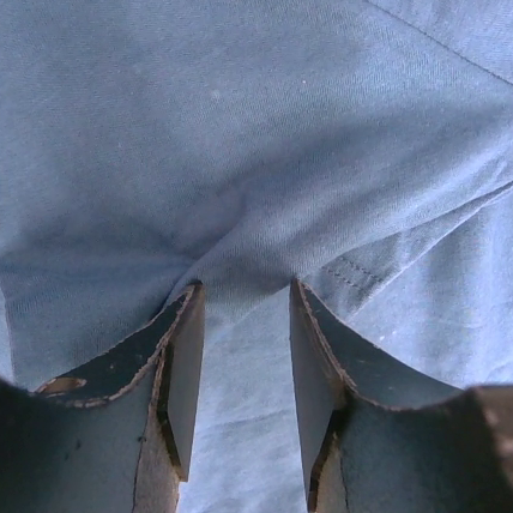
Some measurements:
For the fingertips to be even with the cloth at 103,127, the arm must advance 30 mm.
Centering the tool tip on the cloth at 103,127 calls for a sideways translation of 41 mm left.
